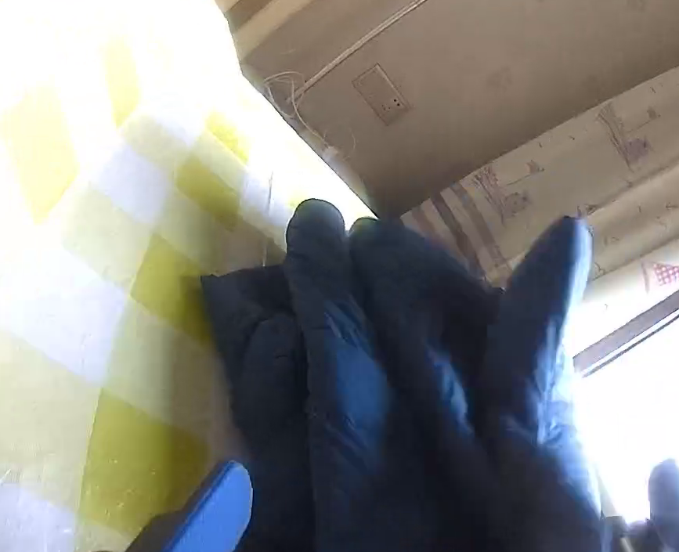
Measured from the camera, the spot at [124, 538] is 13.7 centimetres away.
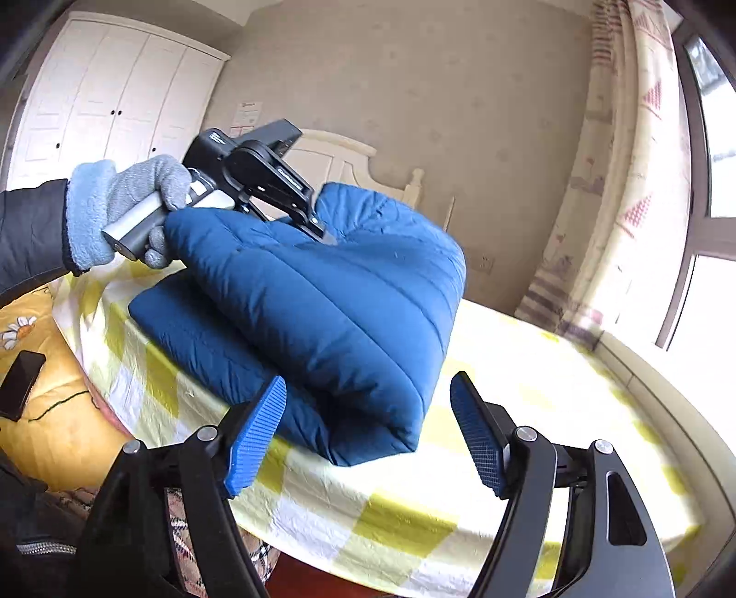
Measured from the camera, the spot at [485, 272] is 133.3 centimetres away.
